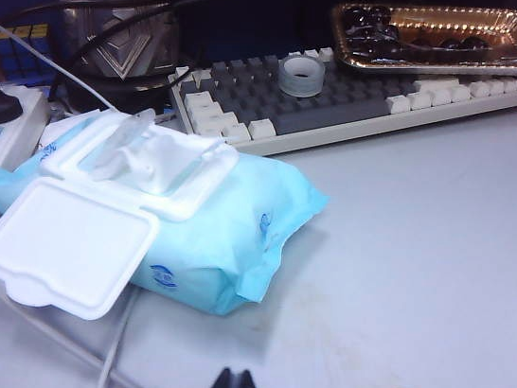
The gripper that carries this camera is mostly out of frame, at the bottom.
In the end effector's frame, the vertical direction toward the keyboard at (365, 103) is down.
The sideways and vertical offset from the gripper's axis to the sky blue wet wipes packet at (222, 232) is 0.9 in to the left and 2.2 in down.
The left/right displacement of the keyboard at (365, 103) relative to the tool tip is 3.6 in to the right.
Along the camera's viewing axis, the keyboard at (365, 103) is 16.8 in out.
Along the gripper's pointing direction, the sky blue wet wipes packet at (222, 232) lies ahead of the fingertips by 5.7 in.
